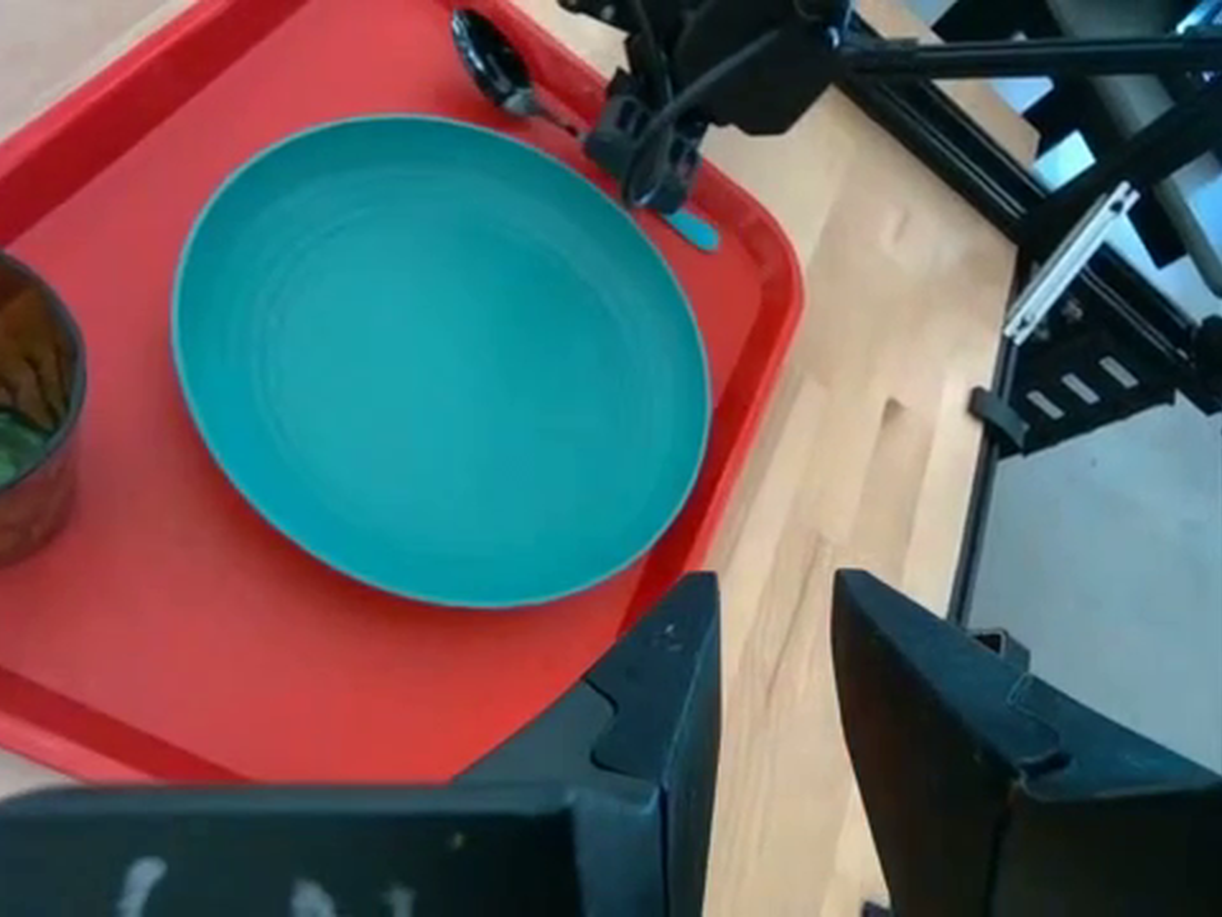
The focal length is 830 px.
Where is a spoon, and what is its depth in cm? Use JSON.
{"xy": [490, 59], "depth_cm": 47.4}
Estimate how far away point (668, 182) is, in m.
0.402
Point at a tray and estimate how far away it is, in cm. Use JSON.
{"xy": [169, 653], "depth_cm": 32.4}
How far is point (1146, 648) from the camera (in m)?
2.077
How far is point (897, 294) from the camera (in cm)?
64.3
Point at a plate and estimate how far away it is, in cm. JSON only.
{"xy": [439, 342], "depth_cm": 41.7}
